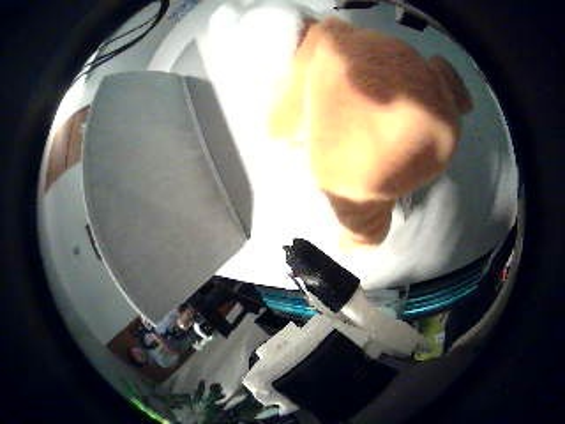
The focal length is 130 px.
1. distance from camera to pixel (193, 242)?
122 mm
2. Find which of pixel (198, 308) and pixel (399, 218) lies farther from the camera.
pixel (198, 308)
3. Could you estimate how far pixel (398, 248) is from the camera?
106 mm
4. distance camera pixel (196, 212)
133 mm
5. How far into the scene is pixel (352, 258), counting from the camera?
135 mm
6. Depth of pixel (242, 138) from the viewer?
137 mm
